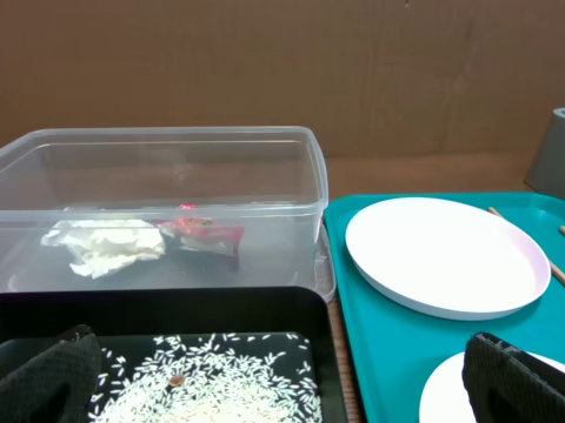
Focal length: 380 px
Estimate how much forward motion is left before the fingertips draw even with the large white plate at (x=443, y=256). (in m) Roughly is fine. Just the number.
0.25

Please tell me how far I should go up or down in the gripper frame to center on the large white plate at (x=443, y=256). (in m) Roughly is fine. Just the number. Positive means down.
0.14

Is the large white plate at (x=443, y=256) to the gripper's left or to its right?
right

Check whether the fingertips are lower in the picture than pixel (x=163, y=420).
no

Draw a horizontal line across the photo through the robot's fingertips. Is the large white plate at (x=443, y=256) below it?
no

